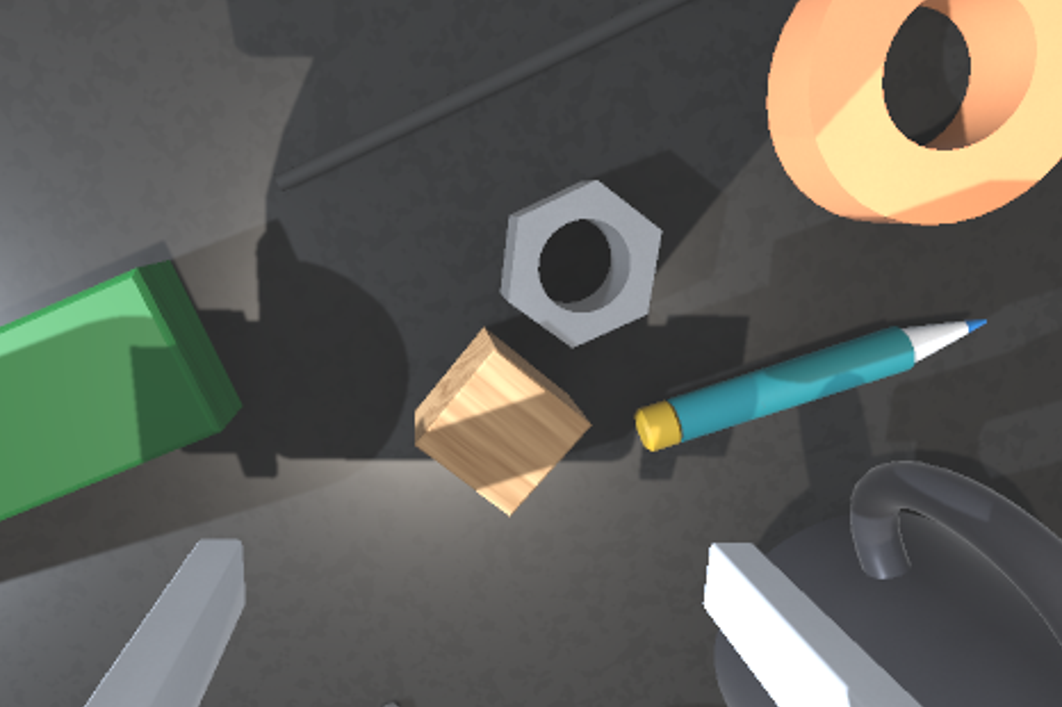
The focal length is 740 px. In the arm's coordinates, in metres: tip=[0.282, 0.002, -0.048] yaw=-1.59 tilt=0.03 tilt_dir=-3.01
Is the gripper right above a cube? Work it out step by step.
Cube: pixel (497, 423)
Where the gripper would land: (461, 481)
Offset right in the image ≈ 0.006 m
Offset up in the image ≈ 0.025 m
Image right, in the arm's axes = (cos(yaw), sin(yaw)) = (cos(-1.59), sin(-1.59)) = (-0.019, -1.000)
Image up, in the arm's axes = (-sin(yaw), cos(yaw)) = (1.000, -0.019)
Move = offset right * image right + offset up * image up = 0.006 * (-0.019, -1.000) + 0.025 * (1.000, -0.019) = (0.025, -0.006) m
New position = tip + move = (0.282, 0.002) + (0.025, -0.006) = (0.307, -0.004) m
Distance to move = sqrt(0.025^2 + (-0.006)^2) = 0.026 m
Lined up (within 0.02 m)? 0.026 >= 0.02, so no
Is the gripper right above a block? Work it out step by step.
Block: pixel (69, 393)
Where the gripper would land: (461, 481)
Offset right in the image ≈ -0.089 m
Offset up in the image ≈ 0.029 m
Image right, in the arm's axes = (cos(yaw), sin(yaw)) = (cos(-1.59), sin(-1.59)) = (-0.019, -1.000)
Image up, in the arm's axes = (-sin(yaw), cos(yaw)) = (1.000, -0.019)
Move = offset right * image right + offset up * image up = -0.089 * (-0.019, -1.000) + 0.029 * (1.000, -0.019) = (0.031, 0.088) m
New position = tip + move = (0.282, 0.002) + (0.031, 0.088) = (0.313, 0.090) m
Distance to move = sqrt(0.031^2 + 0.088^2) = 0.093 m
Lined up (within 0.02 m)? 0.093 >= 0.02, so no
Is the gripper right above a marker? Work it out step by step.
Marker: pixel (794, 382)
Where the gripper would land: (461, 481)
Offset right in the image ≈ 0.079 m
Offset up in the image ≈ 0.031 m
Image right, in the arm's axes = (cos(yaw), sin(yaw)) = (cos(-1.59), sin(-1.59)) = (-0.019, -1.000)
Image up, in the arm's axes = (-sin(yaw), cos(yaw)) = (1.000, -0.019)
Move = offset right * image right + offset up * image up = 0.079 * (-0.019, -1.000) + 0.031 * (1.000, -0.019) = (0.029, -0.080) m
New position = tip + move = (0.282, 0.002) + (0.029, -0.080) = (0.311, -0.078) m
Distance to move = sqrt(0.029^2 + (-0.080)^2) = 0.085 m
Lined up (within 0.02 m)? 0.085 >= 0.02, so no
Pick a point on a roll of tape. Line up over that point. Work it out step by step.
Roll of tape: pixel (1010, 30)
Where the gripper would land: (461, 481)
Offset right in the image ≈ 0.113 m
Offset up in the image ≈ 0.108 m
Image right, in the arm's axes = (cos(yaw), sin(yaw)) = (cos(-1.59), sin(-1.59)) = (-0.019, -1.000)
Image up, in the arm's axes = (-sin(yaw), cos(yaw)) = (1.000, -0.019)
Move = offset right * image right + offset up * image up = 0.113 * (-0.019, -1.000) + 0.108 * (1.000, -0.019) = (0.106, -0.115) m
New position = tip + move = (0.282, 0.002) + (0.106, -0.115) = (0.388, -0.113) m
Distance to move = sqrt(0.106^2 + (-0.115)^2) = 0.156 m
Lined up to begin with (within 0.02 m)? 0.156 >= 0.02, so no
